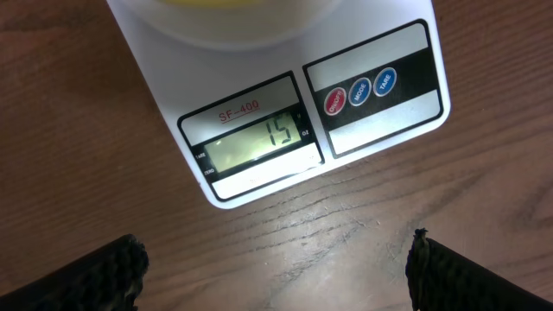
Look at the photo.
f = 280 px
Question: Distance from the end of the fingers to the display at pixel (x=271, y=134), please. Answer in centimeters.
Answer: Roughly 8 centimeters.

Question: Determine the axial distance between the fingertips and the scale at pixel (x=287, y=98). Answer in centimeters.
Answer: Roughly 8 centimeters.

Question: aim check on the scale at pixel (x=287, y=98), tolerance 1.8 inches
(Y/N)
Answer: Y.

